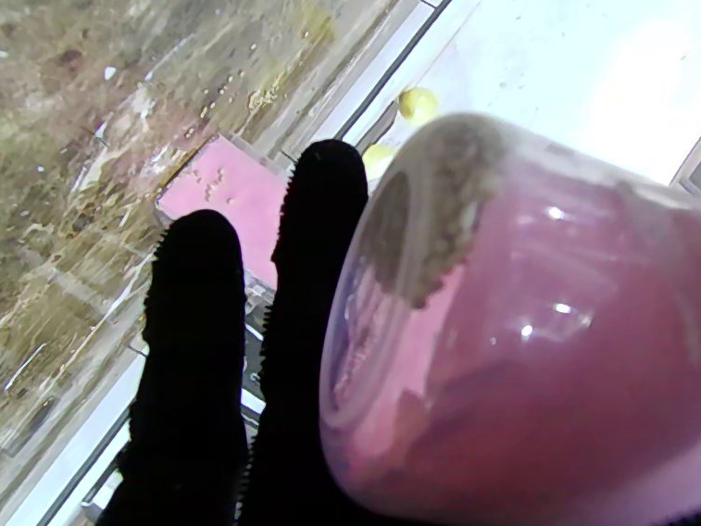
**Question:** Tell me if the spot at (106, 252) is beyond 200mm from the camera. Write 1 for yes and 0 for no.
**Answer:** 1

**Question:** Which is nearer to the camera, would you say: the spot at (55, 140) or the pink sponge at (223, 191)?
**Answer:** The closer one is the spot at (55, 140).

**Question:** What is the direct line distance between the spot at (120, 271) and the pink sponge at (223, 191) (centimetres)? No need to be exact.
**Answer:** approx 8cm

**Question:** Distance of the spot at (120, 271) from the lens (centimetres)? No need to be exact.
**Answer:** The spot at (120, 271) sits about 30cm away.

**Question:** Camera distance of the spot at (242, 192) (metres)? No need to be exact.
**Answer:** I'd say 0.27m.

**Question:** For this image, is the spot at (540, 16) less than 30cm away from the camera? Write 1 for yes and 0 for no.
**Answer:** 0

